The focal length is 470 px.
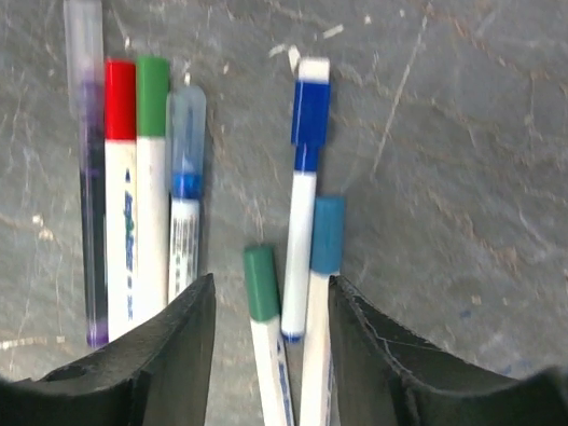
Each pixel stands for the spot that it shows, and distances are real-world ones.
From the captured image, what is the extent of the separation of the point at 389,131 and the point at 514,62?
5.1 centimetres

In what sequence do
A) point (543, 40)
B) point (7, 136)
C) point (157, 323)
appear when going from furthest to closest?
point (7, 136), point (543, 40), point (157, 323)

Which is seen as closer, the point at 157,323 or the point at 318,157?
the point at 157,323

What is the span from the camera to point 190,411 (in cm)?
9.5

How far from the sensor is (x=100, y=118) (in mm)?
183

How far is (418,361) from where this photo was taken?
0.080 metres

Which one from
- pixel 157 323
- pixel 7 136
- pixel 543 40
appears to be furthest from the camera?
pixel 7 136

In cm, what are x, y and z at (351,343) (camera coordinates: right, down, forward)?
(1.4, 2.7, 9.6)

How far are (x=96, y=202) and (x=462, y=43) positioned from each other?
0.154 meters

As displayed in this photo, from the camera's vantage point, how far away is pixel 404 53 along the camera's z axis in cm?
17.7

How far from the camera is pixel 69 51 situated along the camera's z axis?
0.179 meters

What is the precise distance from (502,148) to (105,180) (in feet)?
0.515

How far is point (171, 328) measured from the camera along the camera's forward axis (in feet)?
0.313

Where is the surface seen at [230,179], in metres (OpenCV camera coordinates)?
(-0.022, -0.013, 0.190)

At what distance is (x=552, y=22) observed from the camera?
0.172 metres

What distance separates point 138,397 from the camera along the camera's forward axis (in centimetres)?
6.1

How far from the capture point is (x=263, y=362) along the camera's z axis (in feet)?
0.640

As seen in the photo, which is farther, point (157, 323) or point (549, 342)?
point (549, 342)

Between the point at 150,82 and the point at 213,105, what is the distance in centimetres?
2.5

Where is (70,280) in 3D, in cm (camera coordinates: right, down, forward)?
(-9.4, 3.0, 20.3)

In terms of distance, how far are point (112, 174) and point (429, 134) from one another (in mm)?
124

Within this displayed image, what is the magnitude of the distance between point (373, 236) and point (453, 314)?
0.048m
